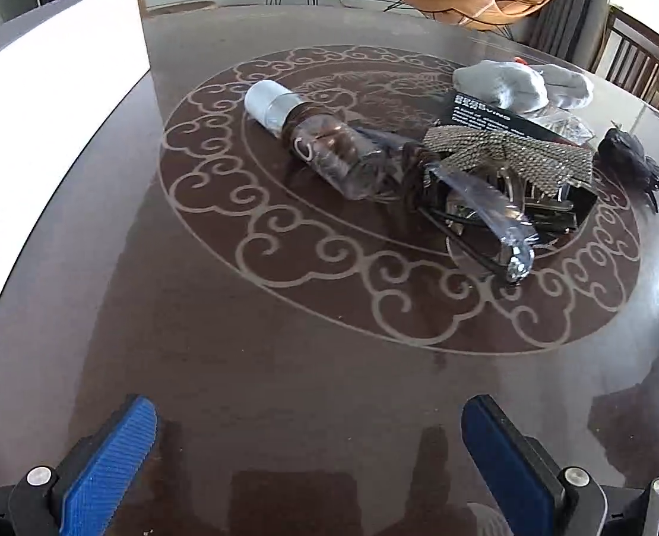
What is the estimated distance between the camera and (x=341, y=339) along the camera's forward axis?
5.43 inches

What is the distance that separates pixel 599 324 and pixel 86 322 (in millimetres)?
247

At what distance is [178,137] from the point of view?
0.21m

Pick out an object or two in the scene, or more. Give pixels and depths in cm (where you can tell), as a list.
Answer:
- clear bottle (316, 143)
- clear sleeve (484, 198)
- rhinestone bow clip (506, 152): 14.4 cm

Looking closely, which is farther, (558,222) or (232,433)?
(558,222)

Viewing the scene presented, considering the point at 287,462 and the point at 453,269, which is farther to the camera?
the point at 453,269

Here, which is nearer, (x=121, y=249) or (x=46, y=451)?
(x=46, y=451)

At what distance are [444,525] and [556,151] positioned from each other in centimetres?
16.2

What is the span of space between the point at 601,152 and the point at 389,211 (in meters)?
0.24

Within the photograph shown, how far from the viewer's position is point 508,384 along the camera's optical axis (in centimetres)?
13.1

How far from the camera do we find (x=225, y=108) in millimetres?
233

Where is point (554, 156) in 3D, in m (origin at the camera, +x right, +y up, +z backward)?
(0.103, 0.052, -0.139)

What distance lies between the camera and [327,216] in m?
0.17

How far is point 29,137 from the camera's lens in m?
0.14

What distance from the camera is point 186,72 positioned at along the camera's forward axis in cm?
27.4

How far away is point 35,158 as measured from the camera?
5.98 inches

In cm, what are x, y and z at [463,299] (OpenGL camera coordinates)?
(6.0, -1.3, -15.3)

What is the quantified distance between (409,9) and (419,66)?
2018 mm
